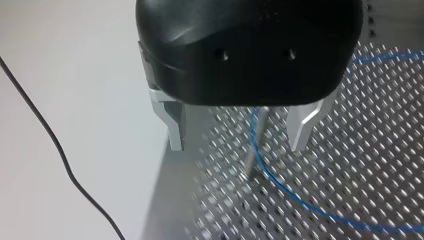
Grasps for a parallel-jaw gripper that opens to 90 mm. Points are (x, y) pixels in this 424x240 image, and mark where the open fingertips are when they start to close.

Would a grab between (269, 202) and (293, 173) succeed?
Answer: Yes

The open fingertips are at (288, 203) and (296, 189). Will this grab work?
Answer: Yes

